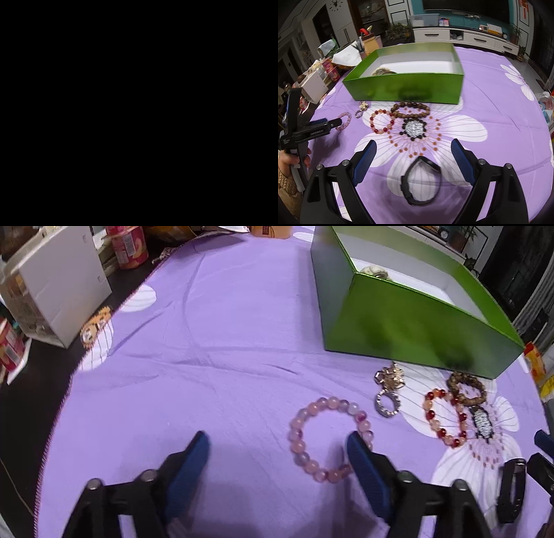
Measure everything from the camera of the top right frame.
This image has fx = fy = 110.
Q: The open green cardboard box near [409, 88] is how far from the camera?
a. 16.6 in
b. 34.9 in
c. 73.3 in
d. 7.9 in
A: d
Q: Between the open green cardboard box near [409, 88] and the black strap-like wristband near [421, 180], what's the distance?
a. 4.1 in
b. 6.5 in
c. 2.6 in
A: b
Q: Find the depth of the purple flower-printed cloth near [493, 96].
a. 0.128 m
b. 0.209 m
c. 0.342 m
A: b
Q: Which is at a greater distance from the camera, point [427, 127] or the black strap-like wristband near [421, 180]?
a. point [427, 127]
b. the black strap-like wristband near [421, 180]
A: a
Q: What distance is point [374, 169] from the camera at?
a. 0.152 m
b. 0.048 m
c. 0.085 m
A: a
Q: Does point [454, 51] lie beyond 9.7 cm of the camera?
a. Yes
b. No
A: a
